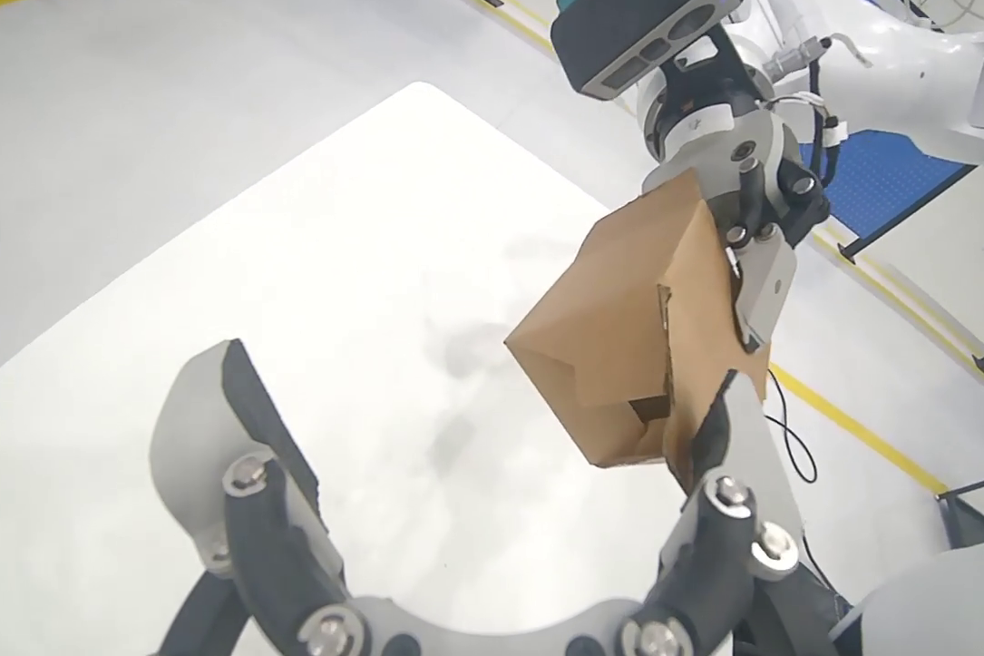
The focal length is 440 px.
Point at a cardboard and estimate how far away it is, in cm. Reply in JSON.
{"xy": [629, 345], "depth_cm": 14.9}
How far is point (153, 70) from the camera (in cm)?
123.1
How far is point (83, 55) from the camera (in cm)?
114.6
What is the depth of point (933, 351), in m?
2.614
